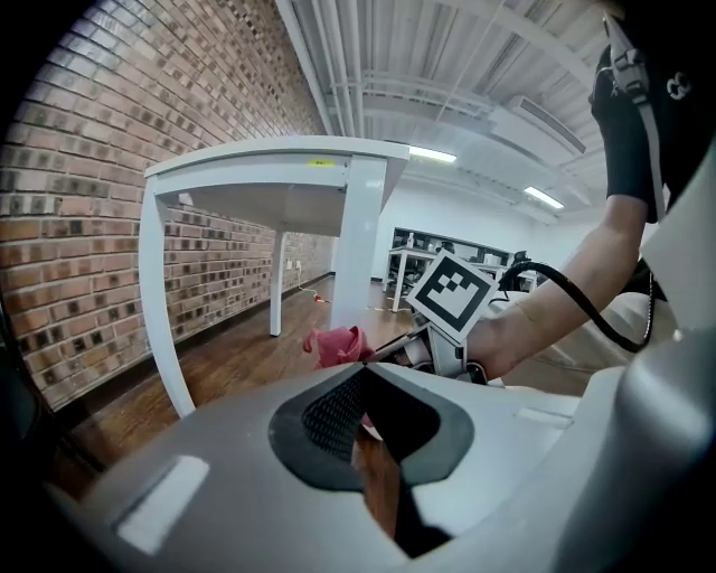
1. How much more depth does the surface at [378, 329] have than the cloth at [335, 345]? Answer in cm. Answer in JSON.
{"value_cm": 122.3}
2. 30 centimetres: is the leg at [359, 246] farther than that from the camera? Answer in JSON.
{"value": false}
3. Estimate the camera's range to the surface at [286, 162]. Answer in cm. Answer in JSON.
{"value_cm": 20.4}
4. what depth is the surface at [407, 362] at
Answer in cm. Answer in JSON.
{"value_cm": 16.2}
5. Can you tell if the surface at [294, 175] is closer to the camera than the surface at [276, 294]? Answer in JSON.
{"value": true}
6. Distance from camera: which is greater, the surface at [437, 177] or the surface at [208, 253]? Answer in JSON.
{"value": "surface at [437, 177]"}
